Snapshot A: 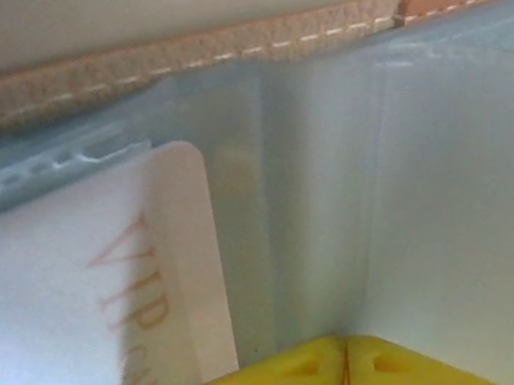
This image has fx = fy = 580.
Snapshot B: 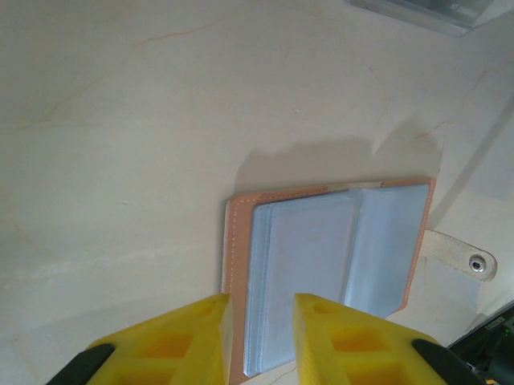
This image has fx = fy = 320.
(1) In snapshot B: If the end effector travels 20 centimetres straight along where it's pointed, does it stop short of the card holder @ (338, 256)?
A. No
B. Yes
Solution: A.
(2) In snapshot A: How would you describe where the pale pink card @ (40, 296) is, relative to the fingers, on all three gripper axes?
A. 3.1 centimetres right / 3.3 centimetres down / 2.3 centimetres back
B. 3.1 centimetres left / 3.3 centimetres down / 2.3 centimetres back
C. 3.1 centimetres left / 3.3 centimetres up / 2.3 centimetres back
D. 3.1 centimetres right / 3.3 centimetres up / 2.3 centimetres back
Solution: C.
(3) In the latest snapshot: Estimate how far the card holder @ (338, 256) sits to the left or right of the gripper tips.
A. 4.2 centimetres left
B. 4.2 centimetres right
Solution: B.
